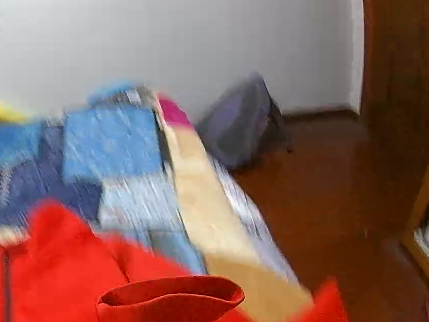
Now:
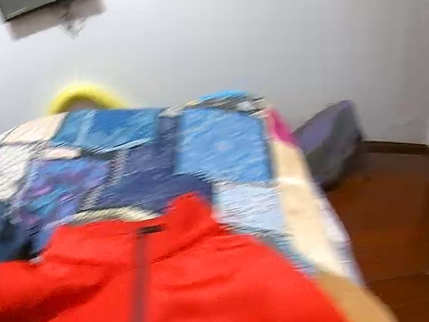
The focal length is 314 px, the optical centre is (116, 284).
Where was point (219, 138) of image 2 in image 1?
[106, 138]
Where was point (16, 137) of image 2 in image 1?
out of view
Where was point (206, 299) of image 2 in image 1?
[66, 317]
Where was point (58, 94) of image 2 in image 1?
out of view
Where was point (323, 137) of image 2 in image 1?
[233, 117]
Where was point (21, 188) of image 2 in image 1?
out of view
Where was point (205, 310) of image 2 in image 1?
out of view
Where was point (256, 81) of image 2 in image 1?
[159, 73]
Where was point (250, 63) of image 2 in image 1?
[151, 56]
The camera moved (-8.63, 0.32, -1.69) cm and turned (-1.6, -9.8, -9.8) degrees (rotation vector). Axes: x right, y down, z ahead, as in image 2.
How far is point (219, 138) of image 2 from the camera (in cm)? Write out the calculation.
Same point in image 1: (106, 138)
Lens distortion: too large to triangulate
Depth by eye ≈ 59.2 cm
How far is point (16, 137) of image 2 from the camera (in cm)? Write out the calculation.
Same point in image 1: out of view, so can't triangulate
Depth by eye ≈ 68.0 cm
